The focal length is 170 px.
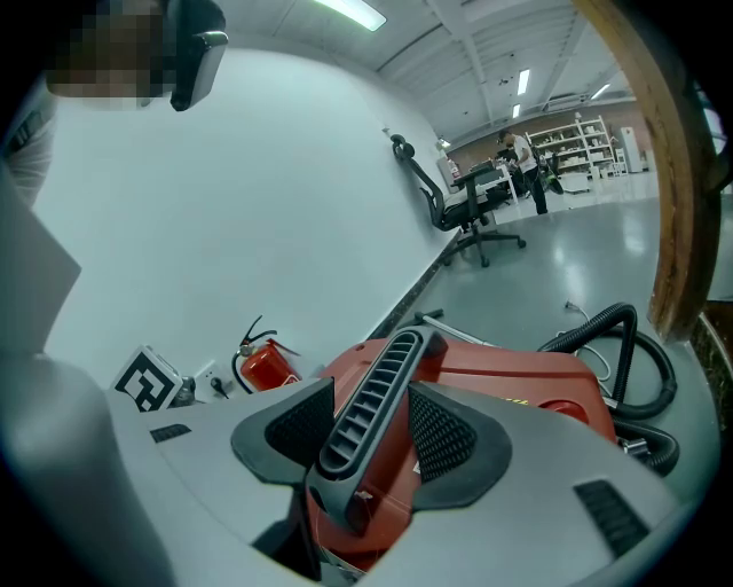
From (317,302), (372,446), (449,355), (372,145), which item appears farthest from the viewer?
(372,145)

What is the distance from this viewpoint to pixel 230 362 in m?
0.450

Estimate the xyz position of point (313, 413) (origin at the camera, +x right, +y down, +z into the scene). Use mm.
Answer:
(-30, 64, 81)

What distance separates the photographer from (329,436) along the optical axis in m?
0.089

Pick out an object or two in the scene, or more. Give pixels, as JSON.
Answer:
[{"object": "black hose", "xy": [624, 365]}]

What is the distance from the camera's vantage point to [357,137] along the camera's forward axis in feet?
3.042

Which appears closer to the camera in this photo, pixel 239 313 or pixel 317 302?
pixel 239 313

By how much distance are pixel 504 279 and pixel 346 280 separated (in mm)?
915

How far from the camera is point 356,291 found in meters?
0.831

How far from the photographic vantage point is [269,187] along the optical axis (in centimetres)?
57.0

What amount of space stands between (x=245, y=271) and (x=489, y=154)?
787.4 cm

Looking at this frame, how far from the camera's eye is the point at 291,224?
2.073 ft

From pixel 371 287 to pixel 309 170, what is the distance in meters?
0.657

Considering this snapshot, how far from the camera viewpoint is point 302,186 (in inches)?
26.30

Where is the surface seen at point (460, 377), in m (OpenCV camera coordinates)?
(0.071, 0.064, 0.117)

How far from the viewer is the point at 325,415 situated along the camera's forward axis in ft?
0.299

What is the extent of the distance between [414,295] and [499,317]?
22.23 inches

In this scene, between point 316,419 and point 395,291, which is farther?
point 395,291
